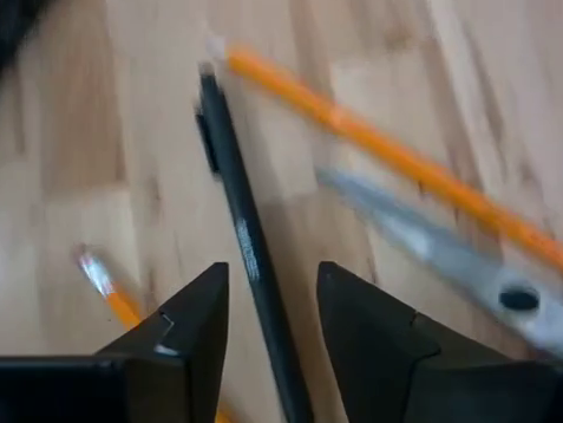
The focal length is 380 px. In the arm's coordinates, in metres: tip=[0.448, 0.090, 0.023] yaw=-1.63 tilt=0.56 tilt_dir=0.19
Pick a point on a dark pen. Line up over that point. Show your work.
Dark pen: pixel (249, 255)
Spot straight below the gripper: (287, 284)
Gap right in the image ≈ -0.014 m
Gap up in the image ≈ 0.010 m
Image right, in the arm's axes = (cos(yaw), sin(yaw)) = (cos(-1.63), sin(-1.63)) = (-0.059, -0.998)
Image up, in the arm's axes = (-sin(yaw), cos(yaw)) = (0.998, -0.059)
Move = gap right × image right + gap up × image up = -0.014 × (-0.059, -0.998) + 0.010 × (0.998, -0.059) = (0.011, 0.013) m
New position = tip + move = (0.448, 0.090) + (0.011, 0.013) = (0.459, 0.103) m
Distance to move = √(0.011² + 0.013²) = 0.017 m
Lined up before moving (within 0.02 m)? 0.017 < 0.02, so yes
